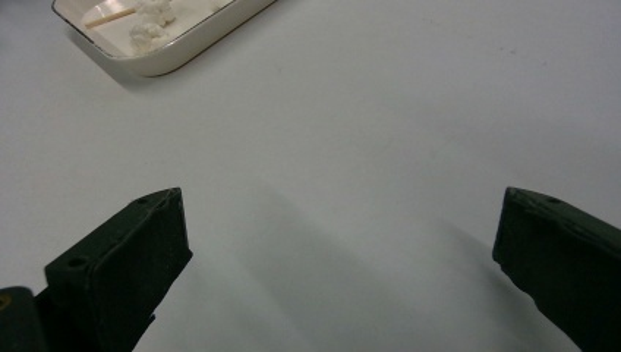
> What is the depth value of pixel (498, 110) (millimetres)? Return JSON.
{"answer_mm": 136}
> What is the depth value of pixel (113, 143) (millimetres)? Return JSON.
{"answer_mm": 165}
> does pixel (44, 185) exceed 300 mm in distance from the camera
Return JSON.
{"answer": false}
> Say the depth of pixel (396, 304). Measure in millimetres. Return JSON.
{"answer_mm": 100}
> distance from camera to pixel (475, 169) (millimetres)? Return JSON.
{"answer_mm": 122}
> Pixel (98, 244) is how far from the camera (millimetres)? Return JSON.
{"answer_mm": 61}
